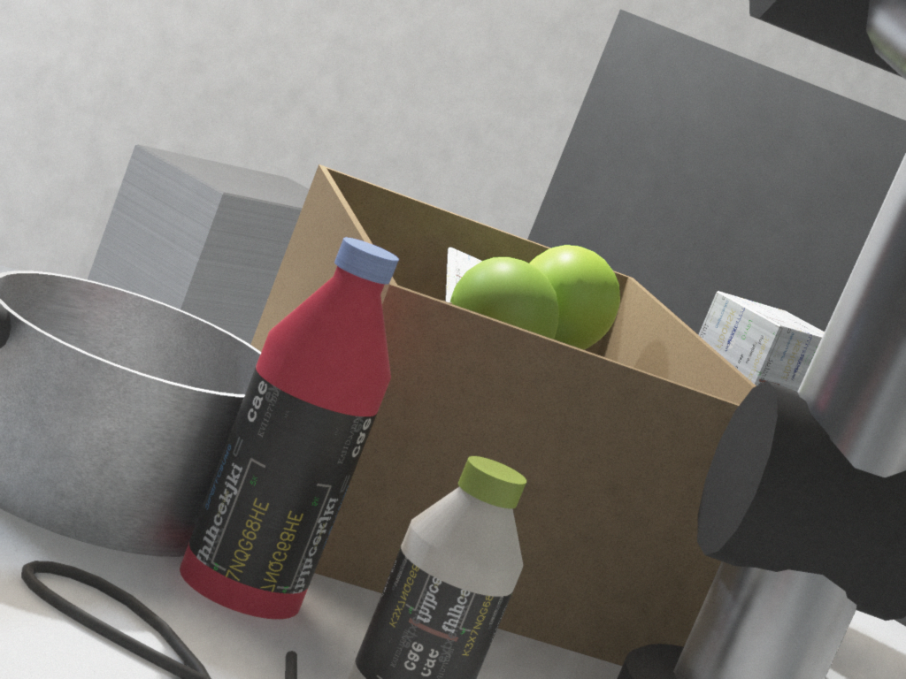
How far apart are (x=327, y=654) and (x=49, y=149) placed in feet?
11.54

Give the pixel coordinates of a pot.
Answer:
[107, 418]

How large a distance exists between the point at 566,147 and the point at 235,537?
805mm

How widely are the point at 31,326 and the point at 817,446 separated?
1.320 ft

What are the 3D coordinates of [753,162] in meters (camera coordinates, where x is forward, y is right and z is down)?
(1.546, 0.251, -0.148)

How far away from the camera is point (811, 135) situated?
1515mm

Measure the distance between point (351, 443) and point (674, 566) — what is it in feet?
0.80

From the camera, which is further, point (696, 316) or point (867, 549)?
point (696, 316)

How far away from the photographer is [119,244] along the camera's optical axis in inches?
150.81

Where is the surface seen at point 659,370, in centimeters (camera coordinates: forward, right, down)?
(129.9, 14.5, 2.1)

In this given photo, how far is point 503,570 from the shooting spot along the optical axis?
86.7 centimetres

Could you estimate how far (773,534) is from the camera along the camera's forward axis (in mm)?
931

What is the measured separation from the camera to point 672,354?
128.5 cm

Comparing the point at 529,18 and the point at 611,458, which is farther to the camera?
the point at 529,18

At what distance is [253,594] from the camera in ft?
3.08

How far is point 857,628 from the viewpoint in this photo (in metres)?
1.37

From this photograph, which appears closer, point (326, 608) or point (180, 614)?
point (180, 614)

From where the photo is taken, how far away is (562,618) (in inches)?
42.26
